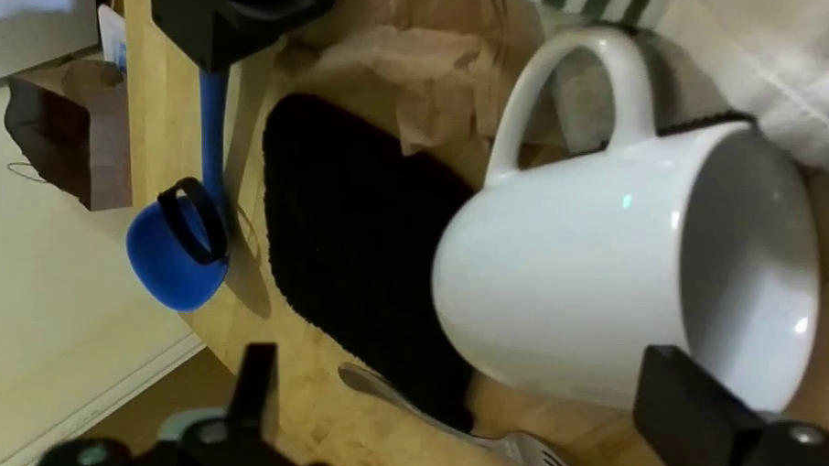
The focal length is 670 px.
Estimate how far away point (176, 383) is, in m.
2.01
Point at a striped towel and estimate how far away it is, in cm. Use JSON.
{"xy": [785, 32], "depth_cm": 16.5}
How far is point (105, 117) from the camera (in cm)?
196.2
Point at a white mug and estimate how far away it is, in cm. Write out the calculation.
Position in the image: (619, 250)
Endpoints: (576, 399), (710, 126)
Size in the image = √((710 - 576)² + (399 - 126)²) = 304 px
True size ≈ 8.3 cm
Depth = focal length · true size / size in the image = 670 · 8.3 / 304 = 18.3 cm
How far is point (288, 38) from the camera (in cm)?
32.8
